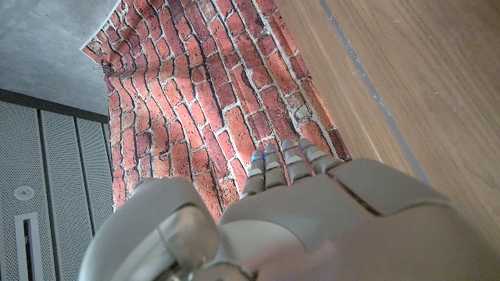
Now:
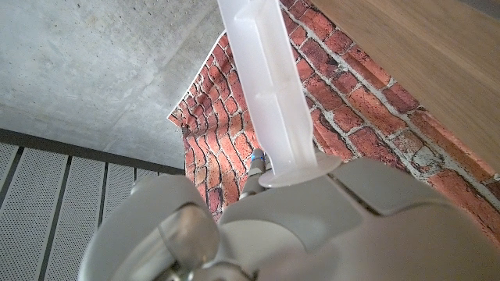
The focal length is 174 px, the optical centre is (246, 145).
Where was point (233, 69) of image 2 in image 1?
[166, 4]
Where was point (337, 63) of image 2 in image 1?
[263, 25]
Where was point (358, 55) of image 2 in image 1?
[280, 22]
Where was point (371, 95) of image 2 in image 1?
[282, 60]
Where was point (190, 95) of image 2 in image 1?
[111, 26]
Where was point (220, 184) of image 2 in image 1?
[150, 129]
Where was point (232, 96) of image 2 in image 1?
[164, 37]
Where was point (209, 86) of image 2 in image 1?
[136, 19]
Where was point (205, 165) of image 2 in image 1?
[133, 109]
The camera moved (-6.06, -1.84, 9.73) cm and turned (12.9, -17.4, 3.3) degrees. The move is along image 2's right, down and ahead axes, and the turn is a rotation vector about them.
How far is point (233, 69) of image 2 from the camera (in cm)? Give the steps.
Match in image 1: (166, 4)
Lens distortion: small, but non-square pixels can throw off triangulation
Estimated depth ≈ 94.9 cm
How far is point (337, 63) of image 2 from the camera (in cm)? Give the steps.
Match in image 1: (263, 25)
Lens distortion: small, but non-square pixels can throw off triangulation
Estimated depth ≈ 60.7 cm
